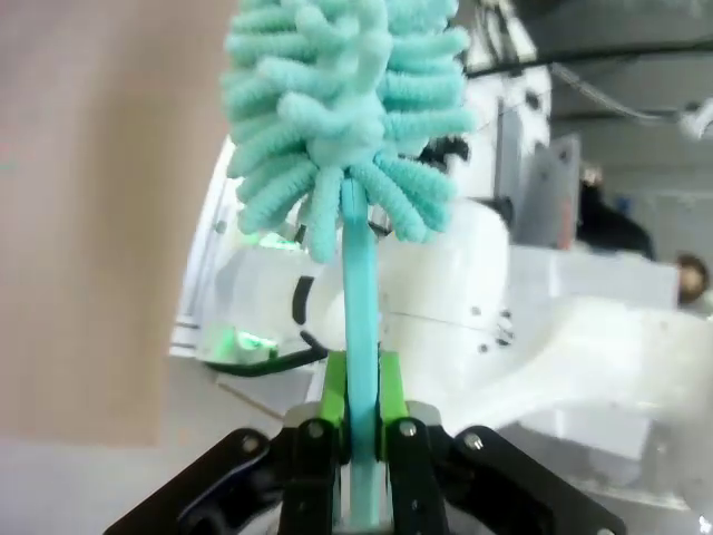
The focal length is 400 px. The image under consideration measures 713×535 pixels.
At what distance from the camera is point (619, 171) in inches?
89.14

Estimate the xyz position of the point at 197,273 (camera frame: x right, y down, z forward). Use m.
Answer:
(-0.236, -0.001, 0.562)

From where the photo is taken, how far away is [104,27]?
11.87 inches

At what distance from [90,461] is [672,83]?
3757mm

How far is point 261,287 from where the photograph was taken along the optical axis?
52.4 centimetres

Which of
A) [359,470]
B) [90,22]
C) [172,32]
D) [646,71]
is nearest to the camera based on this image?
[359,470]

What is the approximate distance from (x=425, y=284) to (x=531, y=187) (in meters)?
0.877

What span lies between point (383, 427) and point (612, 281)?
692 mm

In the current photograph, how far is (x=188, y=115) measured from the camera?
1.279ft

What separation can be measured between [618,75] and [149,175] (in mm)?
3192

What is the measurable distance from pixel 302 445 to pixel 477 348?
26.8 cm

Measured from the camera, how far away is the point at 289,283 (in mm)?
487

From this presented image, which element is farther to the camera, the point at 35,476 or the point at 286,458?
the point at 35,476

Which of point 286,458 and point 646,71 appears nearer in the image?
point 286,458

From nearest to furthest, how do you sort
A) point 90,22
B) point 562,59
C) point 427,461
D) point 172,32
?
point 427,461, point 90,22, point 172,32, point 562,59

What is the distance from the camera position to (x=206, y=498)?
8.4cm

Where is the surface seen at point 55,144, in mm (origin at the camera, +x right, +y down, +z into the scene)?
(-285, -121, 289)

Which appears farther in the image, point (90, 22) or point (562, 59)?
point (562, 59)

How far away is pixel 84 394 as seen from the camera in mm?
325

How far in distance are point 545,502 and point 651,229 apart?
8.790ft

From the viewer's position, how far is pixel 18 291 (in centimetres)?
27.4

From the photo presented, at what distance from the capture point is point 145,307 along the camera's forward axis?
1.227ft

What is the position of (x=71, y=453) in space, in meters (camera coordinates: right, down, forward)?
(-0.893, 0.557, 0.944)
